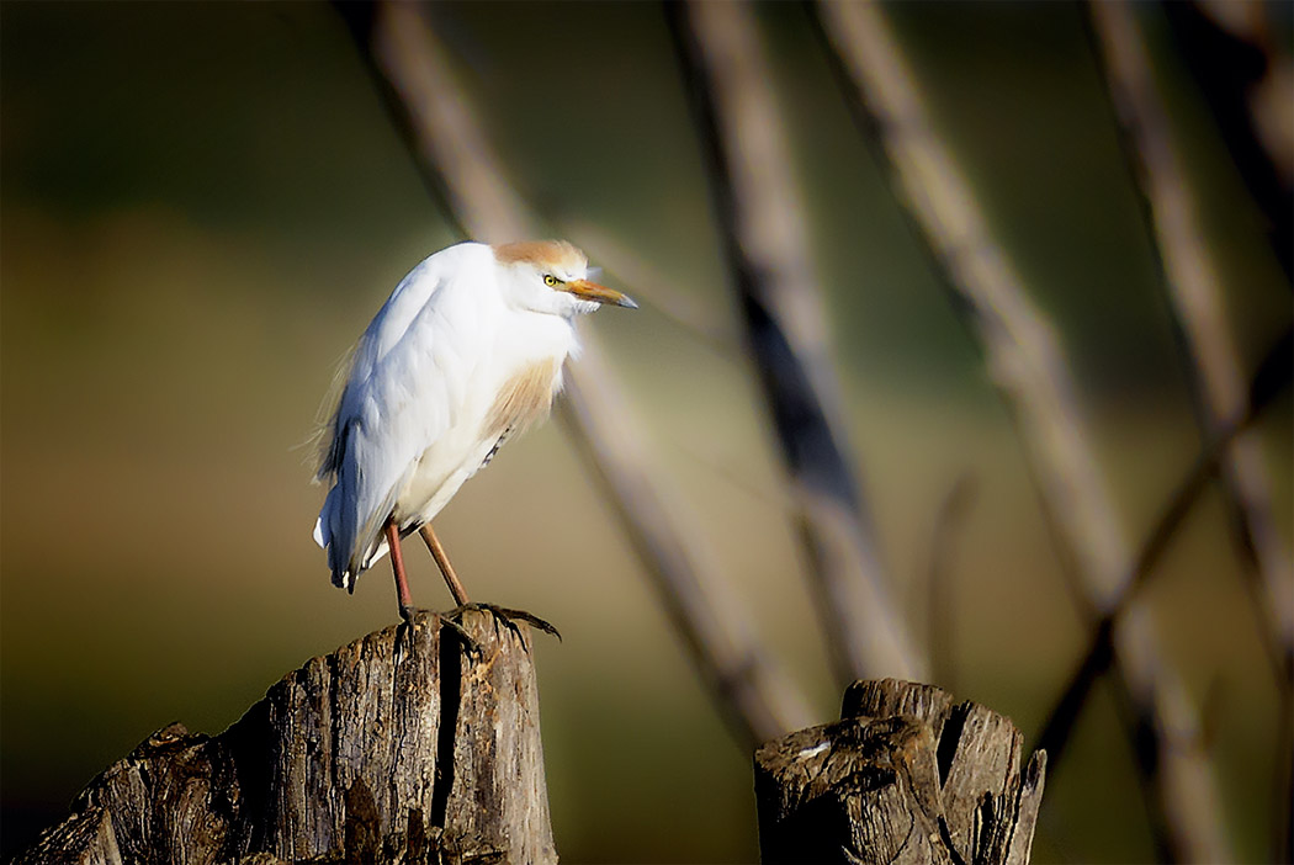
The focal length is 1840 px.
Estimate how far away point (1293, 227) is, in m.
1.266
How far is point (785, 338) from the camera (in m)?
1.444
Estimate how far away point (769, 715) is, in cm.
142.4
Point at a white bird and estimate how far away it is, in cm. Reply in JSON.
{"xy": [444, 393], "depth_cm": 130.7}
